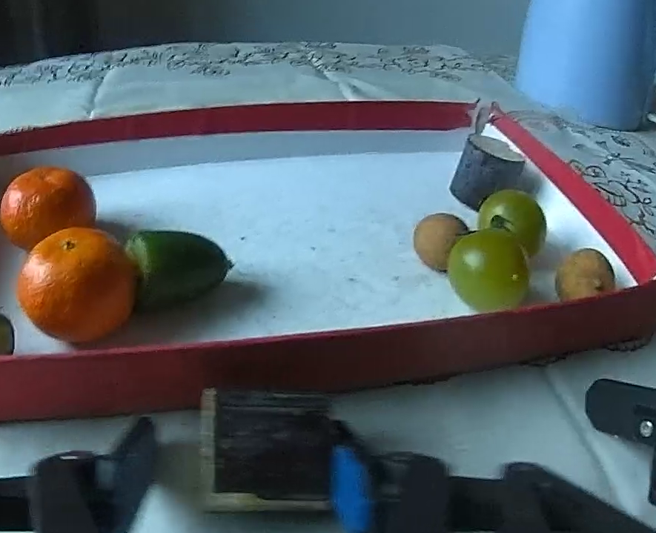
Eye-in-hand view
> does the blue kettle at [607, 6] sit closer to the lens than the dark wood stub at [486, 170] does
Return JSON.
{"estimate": false}
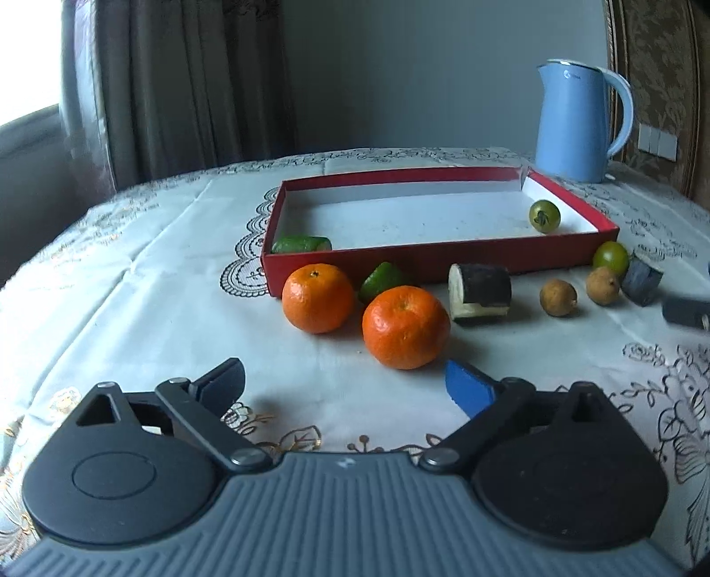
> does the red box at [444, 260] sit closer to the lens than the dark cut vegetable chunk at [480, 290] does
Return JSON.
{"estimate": false}
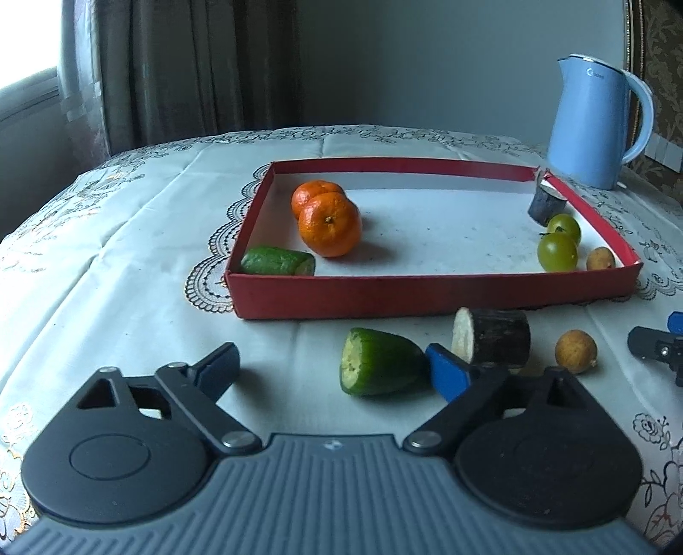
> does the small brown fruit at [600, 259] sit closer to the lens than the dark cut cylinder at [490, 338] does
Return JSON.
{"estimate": false}
